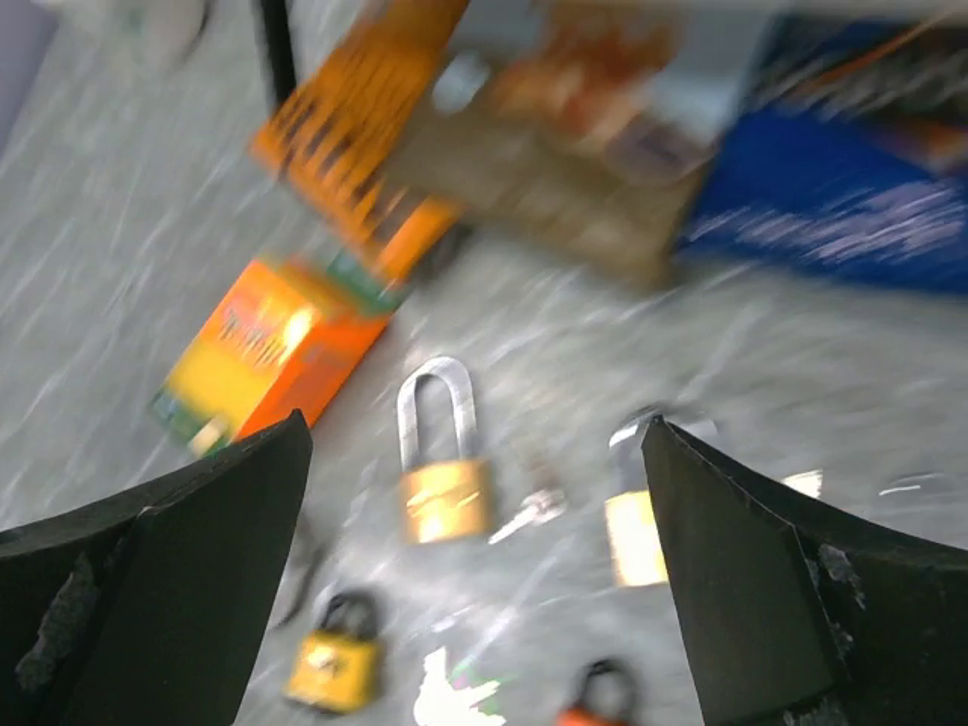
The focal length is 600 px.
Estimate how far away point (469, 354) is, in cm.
40.3
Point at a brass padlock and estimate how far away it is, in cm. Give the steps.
Pixel: (445, 492)
Endpoints: (432, 359), (451, 537)
Apparent size = √((451 − 432)² + (537 − 359)²) = 179 px
Actual size ≈ 11.8 cm
Distance = focal length × actual size / apparent size = 600 × 11.8 / 179 = 39.6 cm
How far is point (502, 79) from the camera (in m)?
0.362
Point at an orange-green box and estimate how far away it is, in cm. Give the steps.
Pixel: (288, 336)
Endpoints: (209, 320), (326, 406)
Apparent size = √((326 − 209)² + (406 − 320)²) = 145 px
Actual size ≈ 9.5 cm
Distance = focal length × actual size / apparent size = 600 × 9.5 / 145 = 39.3 cm
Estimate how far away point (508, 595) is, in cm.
36.3
